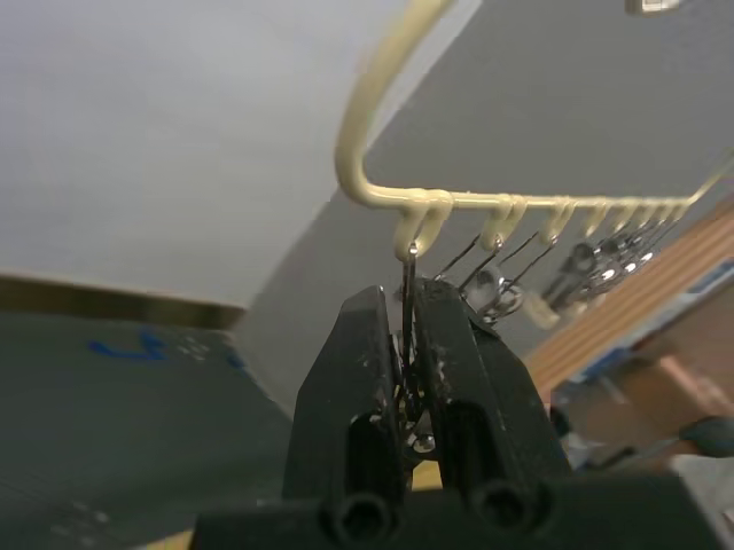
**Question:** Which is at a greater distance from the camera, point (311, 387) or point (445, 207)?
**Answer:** point (445, 207)

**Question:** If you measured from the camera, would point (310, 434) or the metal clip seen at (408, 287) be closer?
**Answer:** point (310, 434)

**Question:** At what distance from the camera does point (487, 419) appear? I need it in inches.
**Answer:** 2.4

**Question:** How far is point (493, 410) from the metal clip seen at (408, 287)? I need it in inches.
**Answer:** 1.4

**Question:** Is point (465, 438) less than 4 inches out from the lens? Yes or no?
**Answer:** Yes.

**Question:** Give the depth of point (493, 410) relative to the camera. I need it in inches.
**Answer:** 2.5

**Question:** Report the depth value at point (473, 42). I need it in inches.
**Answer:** 33.4

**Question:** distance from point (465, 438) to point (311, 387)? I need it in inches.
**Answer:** 1.0

